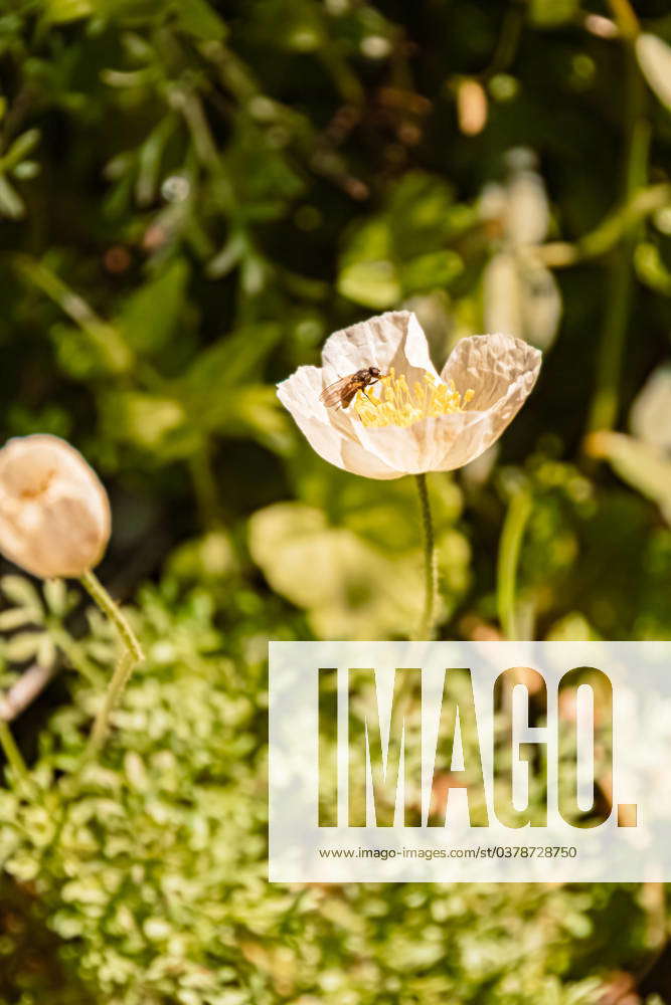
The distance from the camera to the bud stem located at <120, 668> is 23 cm.
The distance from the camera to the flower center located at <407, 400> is 26 cm.
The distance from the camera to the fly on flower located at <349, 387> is 24 cm.
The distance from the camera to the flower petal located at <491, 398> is 23 cm.
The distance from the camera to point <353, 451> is 22 cm.
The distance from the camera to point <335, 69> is 34 cm.
